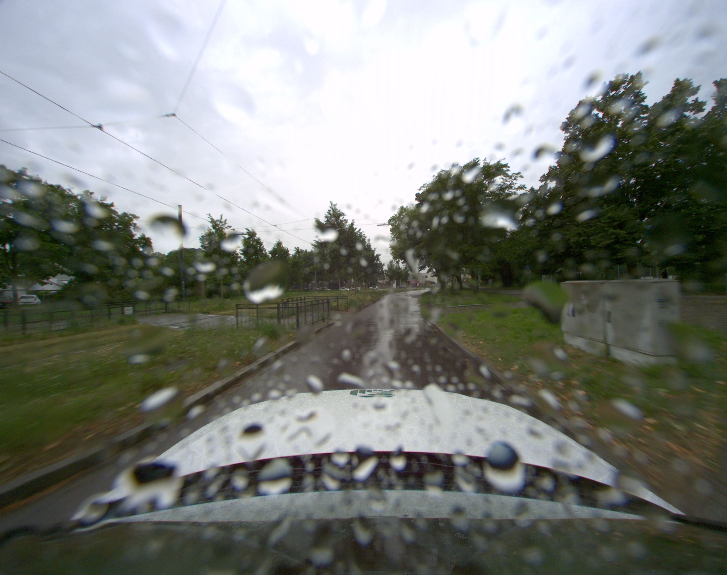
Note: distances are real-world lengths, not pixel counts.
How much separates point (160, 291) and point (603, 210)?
40.2 metres

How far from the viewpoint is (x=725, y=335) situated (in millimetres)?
5233

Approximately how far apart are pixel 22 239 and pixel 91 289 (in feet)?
26.7

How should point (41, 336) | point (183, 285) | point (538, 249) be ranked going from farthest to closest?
1. point (183, 285)
2. point (538, 249)
3. point (41, 336)

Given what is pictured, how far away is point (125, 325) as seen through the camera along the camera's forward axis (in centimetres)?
1204

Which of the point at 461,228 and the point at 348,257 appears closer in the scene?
the point at 348,257

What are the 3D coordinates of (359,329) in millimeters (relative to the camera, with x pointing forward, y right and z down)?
(9845, -318, 1554)

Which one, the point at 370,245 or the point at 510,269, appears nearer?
the point at 370,245

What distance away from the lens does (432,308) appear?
17.0 m

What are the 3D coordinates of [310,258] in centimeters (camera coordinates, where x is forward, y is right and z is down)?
(7671, -1635, -762)

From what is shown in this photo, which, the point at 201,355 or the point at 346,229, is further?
the point at 346,229

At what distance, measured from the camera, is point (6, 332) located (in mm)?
8676

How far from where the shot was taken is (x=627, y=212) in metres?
16.5

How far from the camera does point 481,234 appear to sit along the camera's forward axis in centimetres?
2384

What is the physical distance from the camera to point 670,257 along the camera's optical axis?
15.5 metres

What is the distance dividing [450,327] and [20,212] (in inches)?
1166

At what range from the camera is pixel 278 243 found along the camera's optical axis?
109ft

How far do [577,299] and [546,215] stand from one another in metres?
18.1

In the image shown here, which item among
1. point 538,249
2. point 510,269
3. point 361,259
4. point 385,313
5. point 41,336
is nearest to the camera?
point 41,336

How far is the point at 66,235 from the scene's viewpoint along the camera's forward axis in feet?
65.8

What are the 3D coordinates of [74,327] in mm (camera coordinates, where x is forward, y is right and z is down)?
(10363, -11190, 1574)

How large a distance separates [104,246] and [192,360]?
2467 centimetres

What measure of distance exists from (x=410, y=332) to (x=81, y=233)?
3198cm
